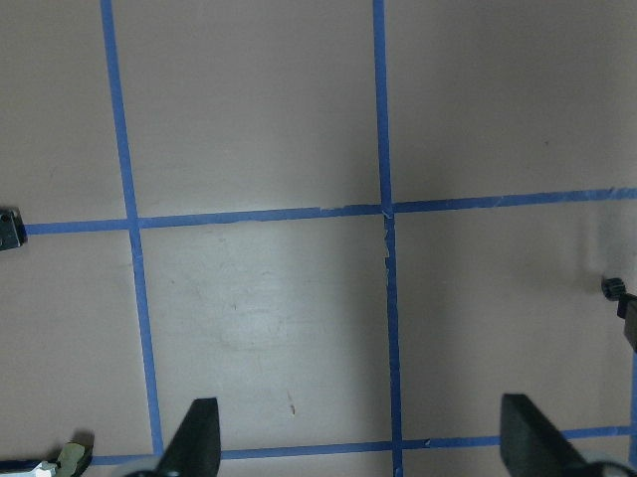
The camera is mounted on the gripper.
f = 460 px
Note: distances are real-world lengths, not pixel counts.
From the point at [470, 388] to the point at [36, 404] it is 43 cm.
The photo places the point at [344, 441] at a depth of 47 cm.
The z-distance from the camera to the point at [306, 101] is 42 cm.
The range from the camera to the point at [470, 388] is 46 cm.
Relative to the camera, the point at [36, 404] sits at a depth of 46 cm.
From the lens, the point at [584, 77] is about 42 cm away.
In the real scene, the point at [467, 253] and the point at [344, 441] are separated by 23 cm, point to point.
